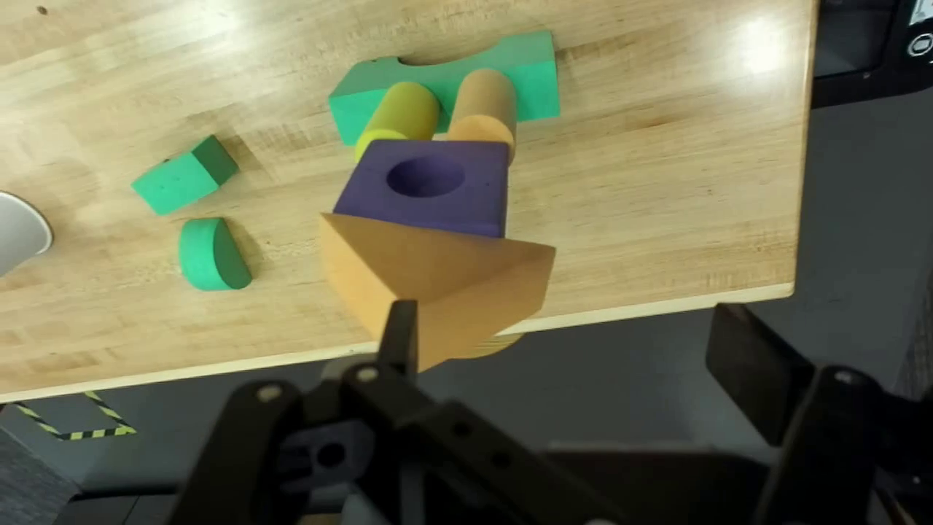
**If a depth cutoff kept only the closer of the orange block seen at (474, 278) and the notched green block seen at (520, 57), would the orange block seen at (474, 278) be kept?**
yes

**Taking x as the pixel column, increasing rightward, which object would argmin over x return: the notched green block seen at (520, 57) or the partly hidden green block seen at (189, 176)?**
the partly hidden green block

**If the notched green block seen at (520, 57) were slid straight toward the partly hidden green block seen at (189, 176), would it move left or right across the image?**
left

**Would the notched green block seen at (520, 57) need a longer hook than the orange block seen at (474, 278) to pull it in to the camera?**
yes

